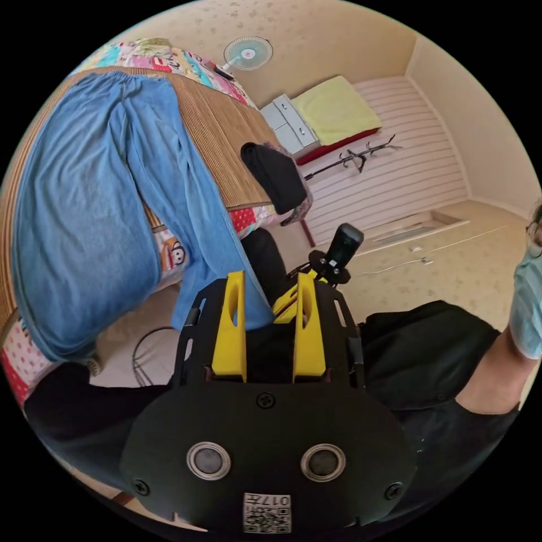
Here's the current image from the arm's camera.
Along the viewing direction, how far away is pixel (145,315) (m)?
0.641 meters
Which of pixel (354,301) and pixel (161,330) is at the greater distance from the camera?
pixel (354,301)
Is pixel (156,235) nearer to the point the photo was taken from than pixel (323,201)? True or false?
true
